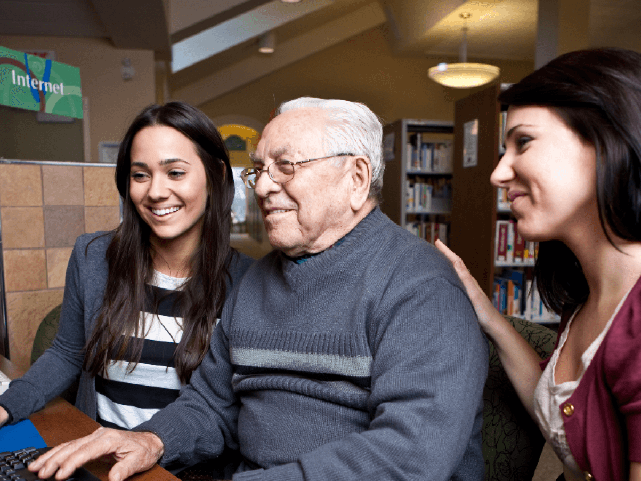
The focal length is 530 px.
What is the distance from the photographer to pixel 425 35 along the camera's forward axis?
7.39 m

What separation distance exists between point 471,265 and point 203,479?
9.79 ft

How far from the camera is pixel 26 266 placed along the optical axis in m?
1.89

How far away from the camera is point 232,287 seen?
143cm

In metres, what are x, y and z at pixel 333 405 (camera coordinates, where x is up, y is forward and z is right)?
(-0.31, 0.99, 0.02)

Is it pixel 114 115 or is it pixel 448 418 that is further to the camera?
pixel 114 115

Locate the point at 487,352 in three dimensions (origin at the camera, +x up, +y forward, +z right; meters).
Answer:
(-0.20, 0.95, 0.30)

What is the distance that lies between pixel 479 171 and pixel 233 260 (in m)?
2.55

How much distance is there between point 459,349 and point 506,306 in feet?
9.78

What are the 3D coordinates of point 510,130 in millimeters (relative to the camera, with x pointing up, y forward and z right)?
(177, 845, 307)

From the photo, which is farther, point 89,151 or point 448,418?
point 89,151

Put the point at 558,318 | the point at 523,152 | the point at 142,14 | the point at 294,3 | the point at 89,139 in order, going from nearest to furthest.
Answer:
1. the point at 523,152
2. the point at 558,318
3. the point at 142,14
4. the point at 89,139
5. the point at 294,3

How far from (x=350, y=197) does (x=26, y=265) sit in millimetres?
1379

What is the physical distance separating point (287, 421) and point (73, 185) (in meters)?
1.38

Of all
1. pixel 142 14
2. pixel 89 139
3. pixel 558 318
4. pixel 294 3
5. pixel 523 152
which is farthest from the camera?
pixel 294 3

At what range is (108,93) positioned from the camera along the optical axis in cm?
562

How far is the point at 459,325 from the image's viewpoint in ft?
2.97

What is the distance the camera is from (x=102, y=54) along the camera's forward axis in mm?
5547

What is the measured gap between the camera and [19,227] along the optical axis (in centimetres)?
186

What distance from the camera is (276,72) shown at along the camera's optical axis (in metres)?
8.86

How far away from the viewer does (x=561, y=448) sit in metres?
0.85

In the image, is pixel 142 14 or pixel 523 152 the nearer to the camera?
pixel 523 152

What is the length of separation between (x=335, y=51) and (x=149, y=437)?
28.6 feet
